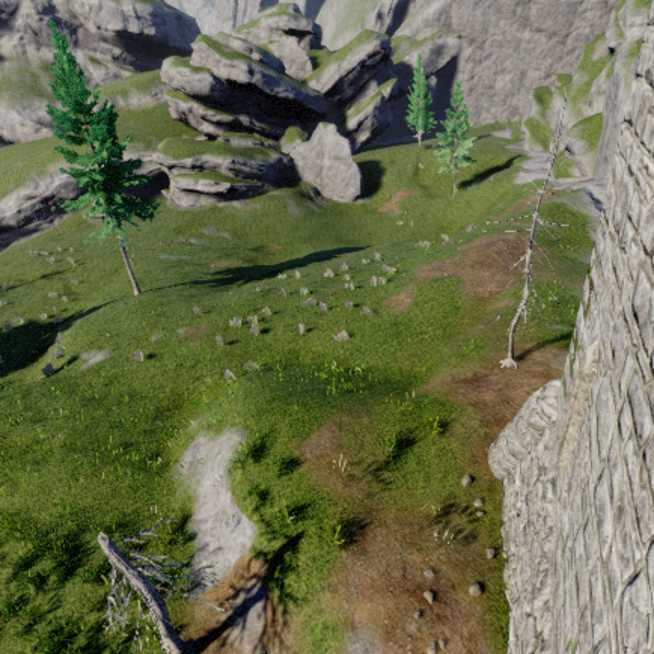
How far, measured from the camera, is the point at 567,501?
788cm

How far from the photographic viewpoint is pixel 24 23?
221ft

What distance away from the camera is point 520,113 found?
7120 cm

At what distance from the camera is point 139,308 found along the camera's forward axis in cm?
3076

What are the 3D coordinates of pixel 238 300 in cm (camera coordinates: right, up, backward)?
(-550, 152, -3031)

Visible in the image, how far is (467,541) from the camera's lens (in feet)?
38.1

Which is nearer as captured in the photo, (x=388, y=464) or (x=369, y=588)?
(x=369, y=588)

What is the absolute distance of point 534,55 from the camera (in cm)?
6696

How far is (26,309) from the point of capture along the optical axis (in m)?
36.3

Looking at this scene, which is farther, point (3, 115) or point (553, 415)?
point (3, 115)

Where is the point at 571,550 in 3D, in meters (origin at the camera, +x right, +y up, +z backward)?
(3.66, -3.36, -6.94)

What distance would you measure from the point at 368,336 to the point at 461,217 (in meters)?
32.7

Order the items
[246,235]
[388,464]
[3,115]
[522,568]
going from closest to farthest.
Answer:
[522,568]
[388,464]
[246,235]
[3,115]

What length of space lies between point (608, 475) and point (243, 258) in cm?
4066

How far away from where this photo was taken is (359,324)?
79.8 feet

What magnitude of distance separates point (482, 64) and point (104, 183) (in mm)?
61086

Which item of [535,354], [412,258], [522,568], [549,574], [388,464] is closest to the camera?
[549,574]

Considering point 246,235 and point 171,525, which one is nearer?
point 171,525

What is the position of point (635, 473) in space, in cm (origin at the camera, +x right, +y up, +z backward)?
(305, -147, -467)

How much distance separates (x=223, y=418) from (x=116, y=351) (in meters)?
11.5

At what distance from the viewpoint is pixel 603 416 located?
632 cm

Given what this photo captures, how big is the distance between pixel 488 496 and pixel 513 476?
96 cm

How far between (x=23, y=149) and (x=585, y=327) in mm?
70447
